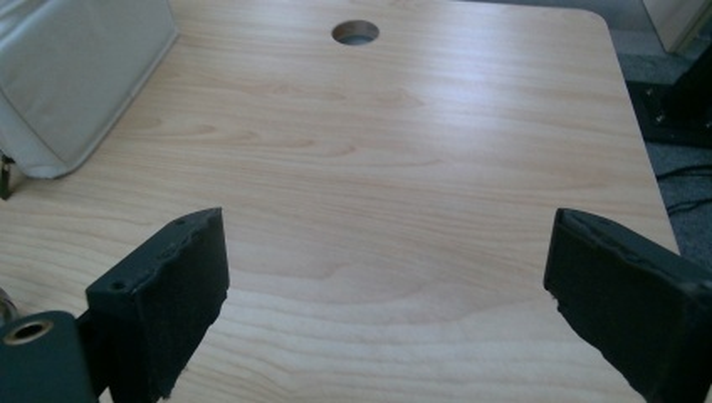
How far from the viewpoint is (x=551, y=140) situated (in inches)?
10.98

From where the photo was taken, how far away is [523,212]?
0.792ft

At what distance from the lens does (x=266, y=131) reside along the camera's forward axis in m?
0.295

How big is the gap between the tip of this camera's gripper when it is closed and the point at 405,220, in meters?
0.131

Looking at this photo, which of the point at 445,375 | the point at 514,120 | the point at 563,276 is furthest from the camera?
the point at 514,120

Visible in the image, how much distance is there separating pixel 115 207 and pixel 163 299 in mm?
231

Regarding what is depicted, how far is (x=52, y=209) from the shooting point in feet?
0.840

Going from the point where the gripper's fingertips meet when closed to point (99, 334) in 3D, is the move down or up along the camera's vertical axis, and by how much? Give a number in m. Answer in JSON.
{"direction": "down", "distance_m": 0.016}

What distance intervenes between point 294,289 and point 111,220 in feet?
0.462

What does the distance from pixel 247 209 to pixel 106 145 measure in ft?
0.469

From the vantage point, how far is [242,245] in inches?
9.20

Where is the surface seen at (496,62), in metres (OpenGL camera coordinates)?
(0.131, 0.129, -0.338)

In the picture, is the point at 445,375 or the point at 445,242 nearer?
the point at 445,375

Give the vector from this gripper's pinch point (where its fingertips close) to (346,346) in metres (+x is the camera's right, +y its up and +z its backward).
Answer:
(-0.013, -0.071, -0.083)

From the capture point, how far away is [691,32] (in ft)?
4.606

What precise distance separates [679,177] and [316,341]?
4.463 ft

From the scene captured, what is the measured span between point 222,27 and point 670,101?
1404 millimetres

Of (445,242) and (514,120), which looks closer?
(445,242)

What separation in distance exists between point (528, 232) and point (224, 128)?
0.792 ft

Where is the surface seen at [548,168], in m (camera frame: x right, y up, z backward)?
(0.139, 0.023, -0.262)

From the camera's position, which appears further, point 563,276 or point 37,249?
point 37,249

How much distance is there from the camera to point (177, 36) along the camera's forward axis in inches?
14.91

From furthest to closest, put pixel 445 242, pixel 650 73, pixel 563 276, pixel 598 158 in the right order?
1. pixel 650 73
2. pixel 598 158
3. pixel 445 242
4. pixel 563 276

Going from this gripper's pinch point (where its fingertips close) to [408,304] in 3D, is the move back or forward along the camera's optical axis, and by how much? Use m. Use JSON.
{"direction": "forward", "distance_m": 0.095}

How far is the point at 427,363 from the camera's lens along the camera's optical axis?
7.45 inches

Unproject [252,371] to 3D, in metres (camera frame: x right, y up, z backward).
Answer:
(-0.053, -0.089, -0.190)

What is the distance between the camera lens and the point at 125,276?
6.4 centimetres
